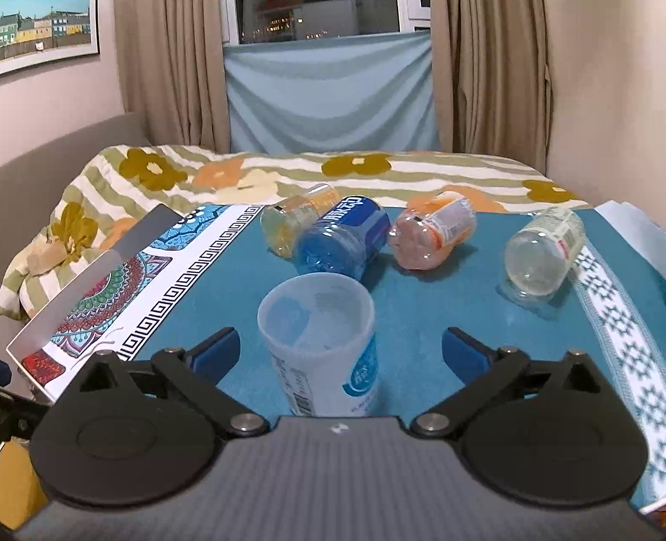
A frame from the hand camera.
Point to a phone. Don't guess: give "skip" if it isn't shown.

skip

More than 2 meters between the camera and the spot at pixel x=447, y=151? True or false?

False.

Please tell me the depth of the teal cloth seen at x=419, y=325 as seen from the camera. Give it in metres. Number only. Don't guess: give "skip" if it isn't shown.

0.244

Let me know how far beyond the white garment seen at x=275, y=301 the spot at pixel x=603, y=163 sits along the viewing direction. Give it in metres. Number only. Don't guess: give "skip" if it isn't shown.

skip

